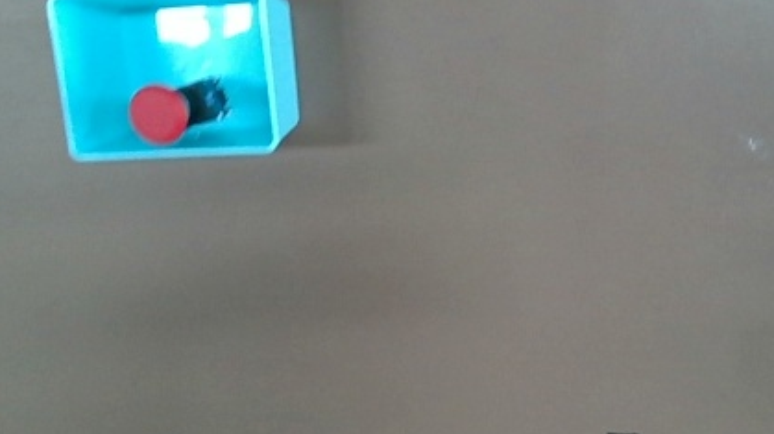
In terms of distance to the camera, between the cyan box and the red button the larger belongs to the cyan box.
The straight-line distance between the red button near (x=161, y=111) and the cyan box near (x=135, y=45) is eleven centimetres.
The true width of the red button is four centimetres.
